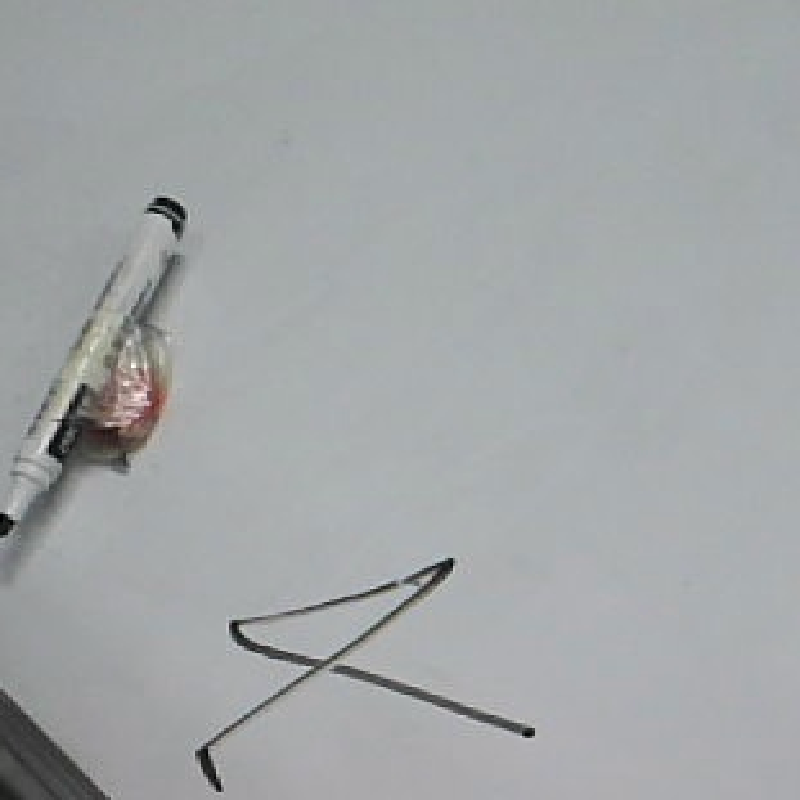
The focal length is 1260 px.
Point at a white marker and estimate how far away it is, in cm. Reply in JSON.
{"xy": [137, 279], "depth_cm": 44.8}
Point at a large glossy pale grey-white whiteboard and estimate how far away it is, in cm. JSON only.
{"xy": [770, 333], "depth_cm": 38.3}
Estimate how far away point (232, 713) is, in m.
0.374
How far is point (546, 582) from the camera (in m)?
0.364
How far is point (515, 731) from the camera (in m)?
0.347
